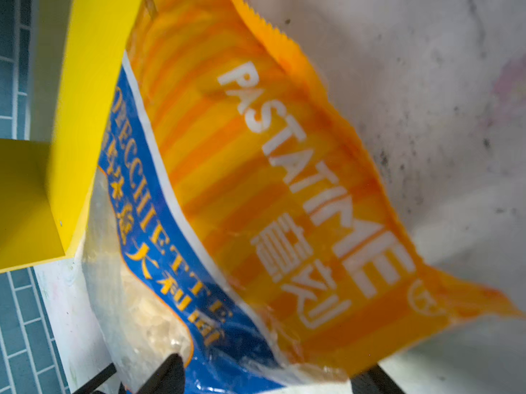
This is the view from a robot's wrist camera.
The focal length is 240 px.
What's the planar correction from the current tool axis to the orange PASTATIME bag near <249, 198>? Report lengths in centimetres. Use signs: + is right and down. [-0.3, -6.0]
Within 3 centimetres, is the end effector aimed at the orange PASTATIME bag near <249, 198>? no
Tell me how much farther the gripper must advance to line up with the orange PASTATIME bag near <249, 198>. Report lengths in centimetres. 0.9
